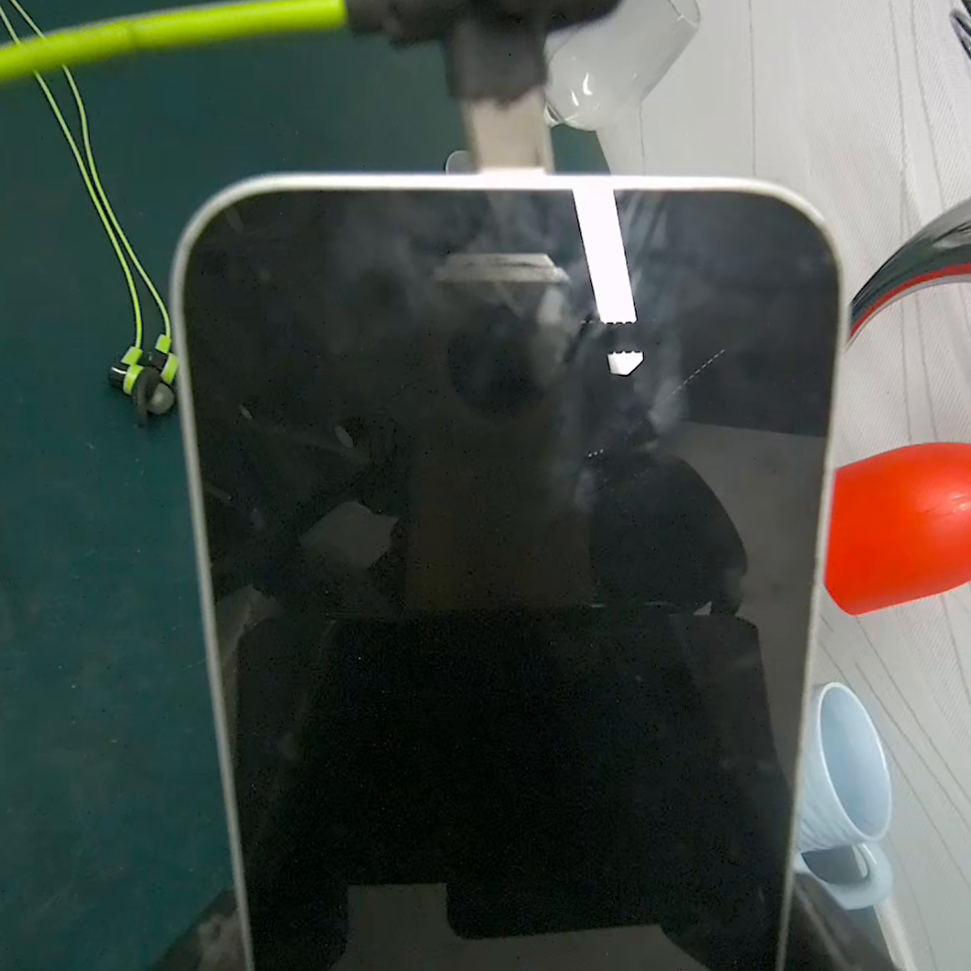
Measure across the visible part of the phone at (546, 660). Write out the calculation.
Real size ≈ 7.0 cm
Endpoints: (212, 663), (808, 659)
Size in the image = √((808 − 212)² + (663 − 659)²) = 596 px
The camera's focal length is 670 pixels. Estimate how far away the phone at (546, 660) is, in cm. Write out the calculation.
Distance = focal length × real size / size in the image = 670 × 7.0 / 596 = 7.9 cm
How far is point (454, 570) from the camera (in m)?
0.08
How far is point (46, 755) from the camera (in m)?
0.23
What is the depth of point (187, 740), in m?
0.27
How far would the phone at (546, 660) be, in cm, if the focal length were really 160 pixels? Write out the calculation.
Distance = focal length × real size / size in the image = 160 × 7.0 / 596 = 1.9 cm
